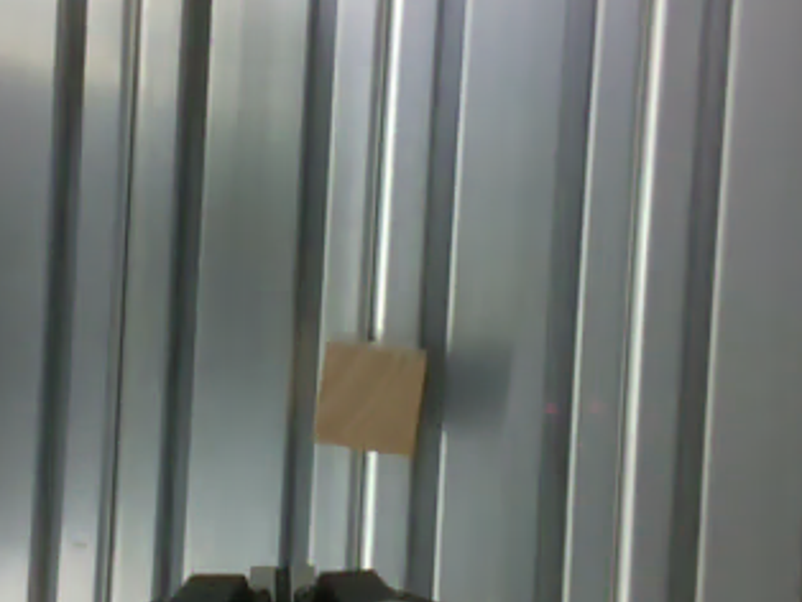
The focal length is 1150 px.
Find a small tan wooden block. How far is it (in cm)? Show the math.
Pixel: (366, 419)
Edge pixels: (363, 450), (376, 346)
Size in the image = √((376 − 363)² + (450 − 346)²) = 105 px
Actual size ≈ 3.0 cm
Depth = focal length × actual size / size in the image = 1150 × 3.0 / 105 = 32.9 cm
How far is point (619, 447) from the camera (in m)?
0.356
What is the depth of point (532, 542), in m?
0.359
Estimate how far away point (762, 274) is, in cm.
35.1
